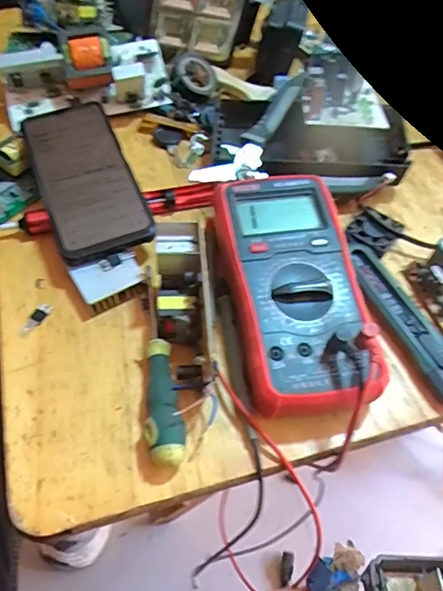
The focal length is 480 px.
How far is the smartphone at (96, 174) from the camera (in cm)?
40.5
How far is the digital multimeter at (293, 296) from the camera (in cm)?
34.7
